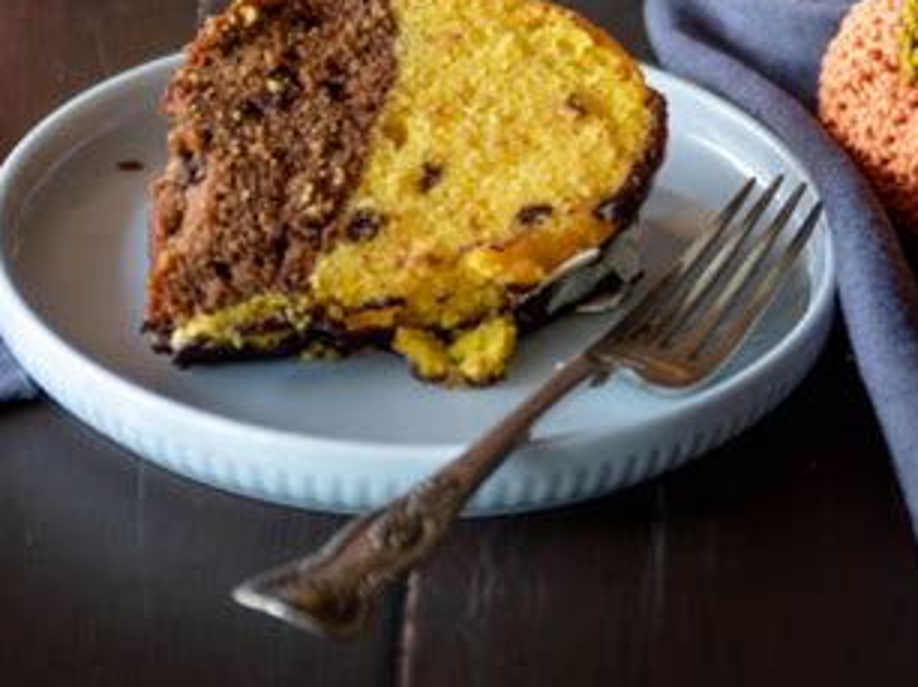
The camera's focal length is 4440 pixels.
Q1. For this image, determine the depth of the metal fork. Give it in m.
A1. 0.850 metres

